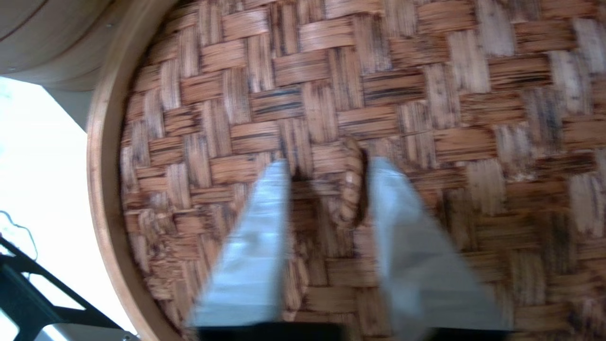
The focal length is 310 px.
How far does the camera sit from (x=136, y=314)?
16.8 centimetres

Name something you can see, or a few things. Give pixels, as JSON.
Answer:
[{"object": "small woven loop handle", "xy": [351, 189]}]
